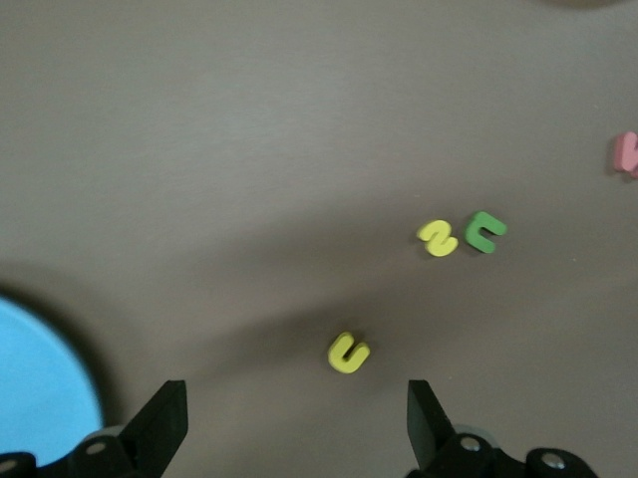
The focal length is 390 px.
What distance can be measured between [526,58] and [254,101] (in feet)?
0.591

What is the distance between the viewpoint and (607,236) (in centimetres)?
27.6

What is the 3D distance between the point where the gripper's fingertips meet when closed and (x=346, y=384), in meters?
0.124

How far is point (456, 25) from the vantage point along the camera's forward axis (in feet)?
0.804

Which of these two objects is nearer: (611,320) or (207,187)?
(207,187)

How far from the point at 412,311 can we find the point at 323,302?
6.3cm

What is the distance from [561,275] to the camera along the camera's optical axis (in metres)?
0.277

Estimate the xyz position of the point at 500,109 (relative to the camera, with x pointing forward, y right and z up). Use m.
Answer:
(0.256, 0.119, 0.090)

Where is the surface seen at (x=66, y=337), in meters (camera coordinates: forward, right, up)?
(0.258, -0.172, -0.063)

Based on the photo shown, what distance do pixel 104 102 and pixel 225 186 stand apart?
0.295 feet

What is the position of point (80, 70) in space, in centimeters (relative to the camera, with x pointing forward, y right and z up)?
(23.4, -14.8, 10.6)

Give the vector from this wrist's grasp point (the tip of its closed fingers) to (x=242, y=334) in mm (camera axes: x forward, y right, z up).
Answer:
(103, -45, -1)

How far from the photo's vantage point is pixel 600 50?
254 millimetres

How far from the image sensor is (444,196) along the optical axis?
0.860 ft

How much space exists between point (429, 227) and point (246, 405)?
7.07 inches

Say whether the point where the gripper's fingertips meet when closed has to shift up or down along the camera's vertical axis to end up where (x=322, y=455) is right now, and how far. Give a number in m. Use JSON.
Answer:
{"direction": "down", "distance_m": 0.096}

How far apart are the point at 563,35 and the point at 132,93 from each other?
0.919ft

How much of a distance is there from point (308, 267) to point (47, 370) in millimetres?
186

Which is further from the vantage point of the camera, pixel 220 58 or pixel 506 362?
pixel 506 362

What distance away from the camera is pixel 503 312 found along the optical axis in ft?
0.914

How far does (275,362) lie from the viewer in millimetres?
272

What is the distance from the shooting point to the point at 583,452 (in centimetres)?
30.1

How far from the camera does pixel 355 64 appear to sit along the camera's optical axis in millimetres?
244

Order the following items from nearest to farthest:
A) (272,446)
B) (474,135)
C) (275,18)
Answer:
(275,18) < (474,135) < (272,446)

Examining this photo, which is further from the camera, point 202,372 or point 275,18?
point 202,372

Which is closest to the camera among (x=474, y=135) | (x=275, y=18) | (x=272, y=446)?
(x=275, y=18)

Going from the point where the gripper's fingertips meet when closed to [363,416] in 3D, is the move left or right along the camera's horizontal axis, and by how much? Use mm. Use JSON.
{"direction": "right", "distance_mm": 41}
